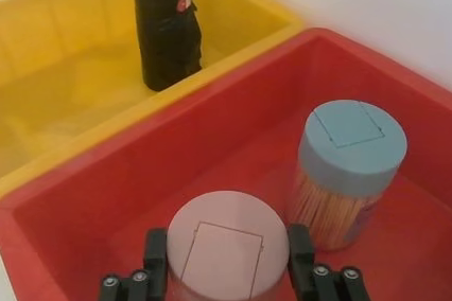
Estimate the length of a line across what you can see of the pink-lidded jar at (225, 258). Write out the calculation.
Real size ≈ 4.7 cm
Endpoints: (169, 262), (288, 255)
Size in pixels = √((288 - 169)² + (262 - 255)²) = 119 px
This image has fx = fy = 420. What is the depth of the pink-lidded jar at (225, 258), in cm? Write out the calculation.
Depth = focal length × real size / size in pixels = 420 × 4.7 / 119 = 16.6 cm
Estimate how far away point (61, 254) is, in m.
0.230
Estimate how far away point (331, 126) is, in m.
0.209
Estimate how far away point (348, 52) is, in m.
0.275
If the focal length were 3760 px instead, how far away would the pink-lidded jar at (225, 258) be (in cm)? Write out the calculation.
Depth = focal length × real size / size in pixels = 3760 × 4.7 / 119 = 148.5 cm
